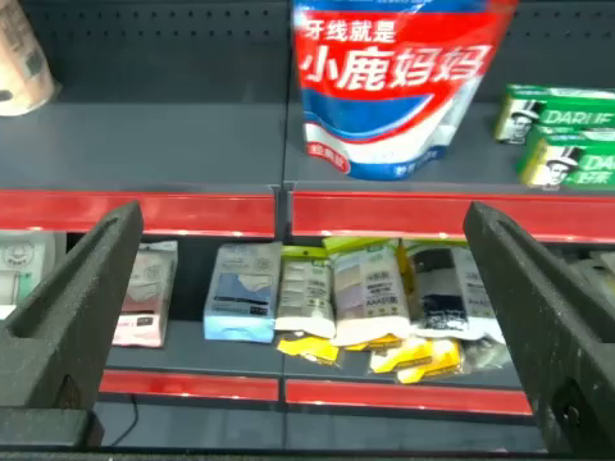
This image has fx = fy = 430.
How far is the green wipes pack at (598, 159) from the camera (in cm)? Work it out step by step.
Actual size ≈ 5.1 cm
Edges: (598, 128), (598, 188)
Size in the image = 188 − 128 = 60 px
Distance from the camera = focal length × actual size / size in the image = 430 × 5.1 / 60 = 36.5 cm
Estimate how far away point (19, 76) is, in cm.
46.8
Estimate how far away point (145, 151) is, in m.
0.434
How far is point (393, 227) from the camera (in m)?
0.384
